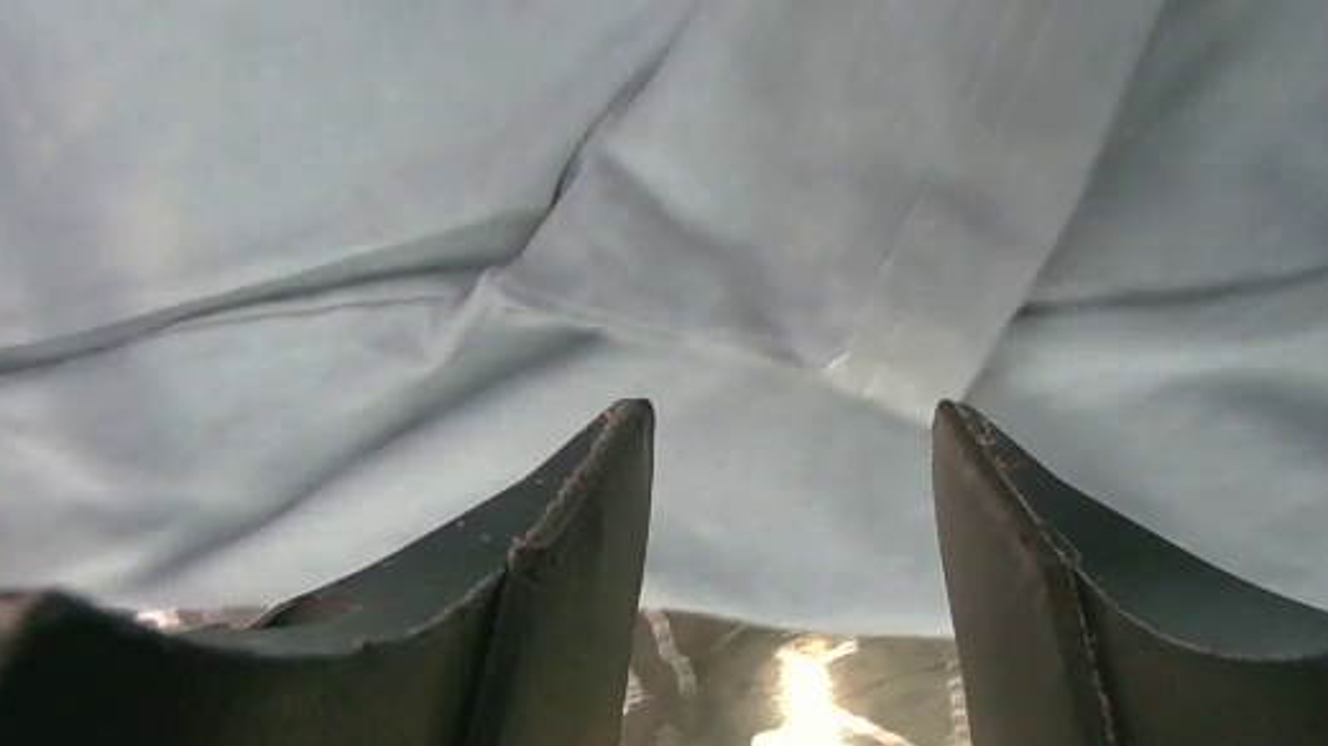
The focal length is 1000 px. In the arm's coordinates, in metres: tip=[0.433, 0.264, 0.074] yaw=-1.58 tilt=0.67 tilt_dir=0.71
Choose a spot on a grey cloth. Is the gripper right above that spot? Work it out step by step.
Grey cloth: at (787, 57)
Where the gripper would land: (936, 291)
Offset right in the picture ≈ -0.031 m
Offset up in the picture ≈ 0.045 m
Picture right, in the arm's axes = (cos(yaw), sin(yaw)) = (cos(-1.58), sin(-1.58)) = (-0.009, -1.000)
Picture up, in the arm's axes = (-sin(yaw), cos(yaw)) = (1.000, -0.009)
Move = offset right * picture right + offset up * picture up = -0.031 * (-0.009, -1.000) + 0.045 * (1.000, -0.009) = (0.045, 0.031) m
New position = tip + move = (0.433, 0.264) + (0.045, 0.031) = (0.478, 0.295) m
Distance to move = sqrt(0.045^2 + 0.031^2) = 0.055 m
Lined up (within 0.02 m)? 0.055 >= 0.02, so no
